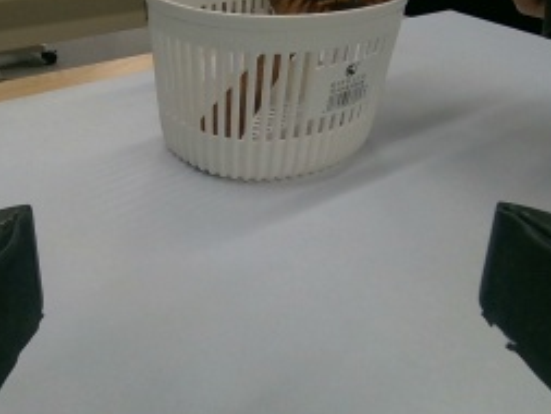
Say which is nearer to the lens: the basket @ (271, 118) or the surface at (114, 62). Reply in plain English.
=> It looks like the basket @ (271, 118) is nearer.
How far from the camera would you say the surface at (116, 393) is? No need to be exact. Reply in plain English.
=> Maybe 172 millimeters.
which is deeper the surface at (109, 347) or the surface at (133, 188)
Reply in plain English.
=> The surface at (133, 188) sits farther back.
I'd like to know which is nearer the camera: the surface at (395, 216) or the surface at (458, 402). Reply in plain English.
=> The surface at (458, 402) is in front.
